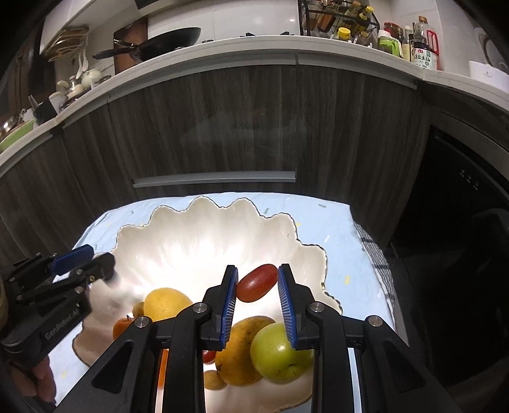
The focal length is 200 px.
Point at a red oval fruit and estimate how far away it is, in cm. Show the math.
Pixel: (262, 278)
Edges: (249, 272), (266, 293)
Span in pixels = √((266 − 249)² + (293 − 272)²) = 27 px
Actual span ≈ 1.6 cm
Depth = focal length × actual span / span in pixels = 200 × 1.6 / 27 = 11.9 cm
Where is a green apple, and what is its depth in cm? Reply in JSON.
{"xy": [274, 359], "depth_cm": 10.7}
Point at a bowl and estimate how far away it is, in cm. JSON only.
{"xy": [184, 251], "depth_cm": 25.8}
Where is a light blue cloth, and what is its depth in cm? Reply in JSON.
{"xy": [324, 222], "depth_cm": 29.4}
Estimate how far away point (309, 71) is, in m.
0.361
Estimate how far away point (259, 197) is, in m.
0.364
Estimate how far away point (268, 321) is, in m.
0.167
